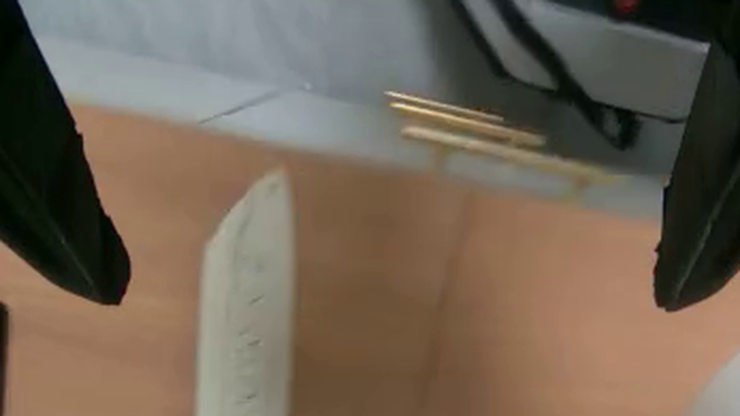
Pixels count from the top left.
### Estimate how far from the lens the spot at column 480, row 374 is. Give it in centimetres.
The depth of the spot at column 480, row 374 is 35.7 centimeters.

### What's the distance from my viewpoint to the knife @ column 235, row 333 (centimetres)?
Relative to the camera, the knife @ column 235, row 333 sits at a depth of 34.2 centimeters.

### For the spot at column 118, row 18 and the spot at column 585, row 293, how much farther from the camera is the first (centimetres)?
The camera's distance to the spot at column 118, row 18 is greater than its distance to the spot at column 585, row 293 by 73.3 centimeters.

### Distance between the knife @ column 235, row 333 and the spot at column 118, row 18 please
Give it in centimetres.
The 3D distance between the knife @ column 235, row 333 and the spot at column 118, row 18 comes to 86.1 centimeters.

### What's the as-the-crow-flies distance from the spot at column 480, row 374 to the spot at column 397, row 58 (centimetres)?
From the spot at column 480, row 374 to the spot at column 397, row 58 it is 79.0 centimeters.

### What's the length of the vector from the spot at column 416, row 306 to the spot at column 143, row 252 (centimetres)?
Going straight from the spot at column 416, row 306 to the spot at column 143, row 252 covers 13.5 centimeters.

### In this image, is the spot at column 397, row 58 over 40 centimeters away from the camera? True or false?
True

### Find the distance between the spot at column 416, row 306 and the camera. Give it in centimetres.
The camera sees the spot at column 416, row 306 at a depth of 35.0 centimeters.

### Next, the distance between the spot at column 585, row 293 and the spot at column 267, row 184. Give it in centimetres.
The vector from the spot at column 585, row 293 to the spot at column 267, row 184 has a length of 16.7 centimeters.

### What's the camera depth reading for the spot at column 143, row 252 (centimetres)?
In this image, the depth of the spot at column 143, row 252 is roughly 34.7 centimeters.

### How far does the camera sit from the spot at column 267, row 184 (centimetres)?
In camera coordinates, the spot at column 267, row 184 has a depth of 34.1 centimeters.

